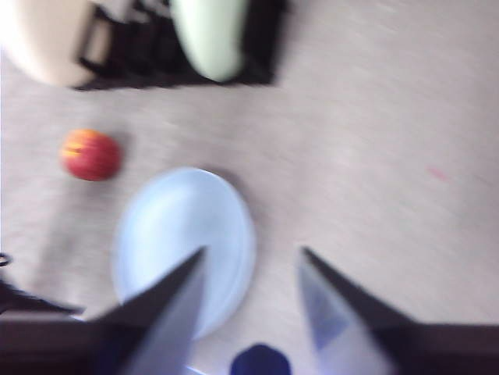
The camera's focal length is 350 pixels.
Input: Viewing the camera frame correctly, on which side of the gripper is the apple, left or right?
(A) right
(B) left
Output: B
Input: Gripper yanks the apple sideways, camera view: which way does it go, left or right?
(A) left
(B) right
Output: B
